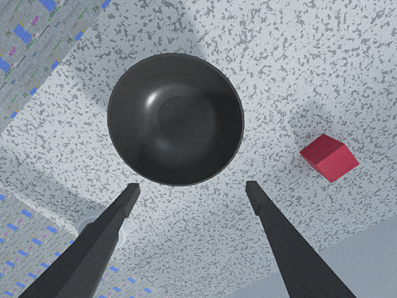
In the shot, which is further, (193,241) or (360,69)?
(193,241)

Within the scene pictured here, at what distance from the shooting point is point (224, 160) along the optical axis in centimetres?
24.2

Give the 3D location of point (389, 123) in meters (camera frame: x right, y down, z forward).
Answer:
(0.299, -0.039, 0.279)

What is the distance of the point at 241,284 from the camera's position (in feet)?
1.43

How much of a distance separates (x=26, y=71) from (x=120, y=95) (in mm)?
1159

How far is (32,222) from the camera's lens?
4.449 feet

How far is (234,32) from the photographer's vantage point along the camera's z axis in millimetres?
228

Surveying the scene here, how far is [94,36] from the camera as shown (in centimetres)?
22.8

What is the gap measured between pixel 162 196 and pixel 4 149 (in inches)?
10.41

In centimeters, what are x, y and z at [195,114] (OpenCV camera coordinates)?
(-0.4, -5.1, 26.5)

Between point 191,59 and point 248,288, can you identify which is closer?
point 191,59

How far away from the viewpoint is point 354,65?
245 millimetres

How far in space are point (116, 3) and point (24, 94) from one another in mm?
1175

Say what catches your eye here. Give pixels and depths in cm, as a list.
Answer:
- cube (329, 158): 25.0 cm
- bowl (175, 119): 26.7 cm

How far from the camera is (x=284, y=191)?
32.7 centimetres

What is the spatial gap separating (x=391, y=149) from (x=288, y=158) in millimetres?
171

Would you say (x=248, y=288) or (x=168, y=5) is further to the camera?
(x=248, y=288)

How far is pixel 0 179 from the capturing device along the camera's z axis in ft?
1.01
